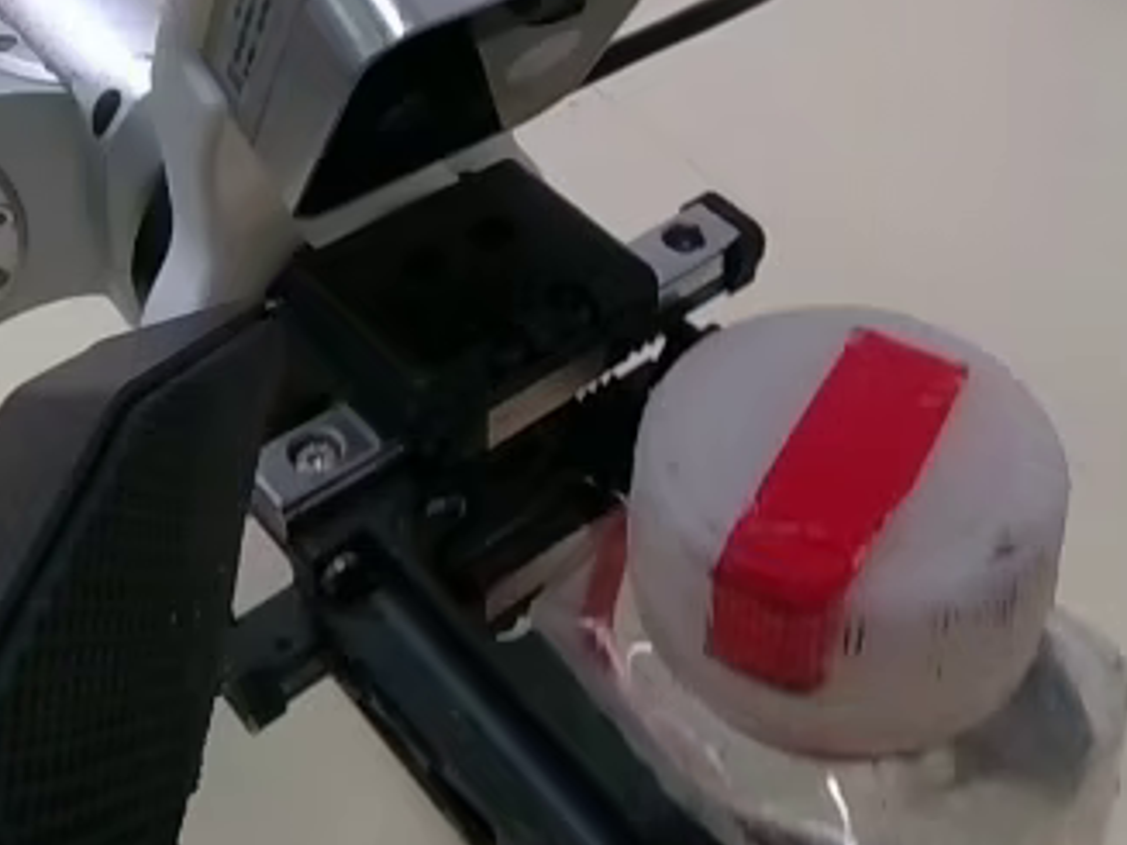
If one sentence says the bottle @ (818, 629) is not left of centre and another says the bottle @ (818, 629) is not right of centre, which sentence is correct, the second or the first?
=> the first
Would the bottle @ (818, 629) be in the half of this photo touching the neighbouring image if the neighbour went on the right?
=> yes
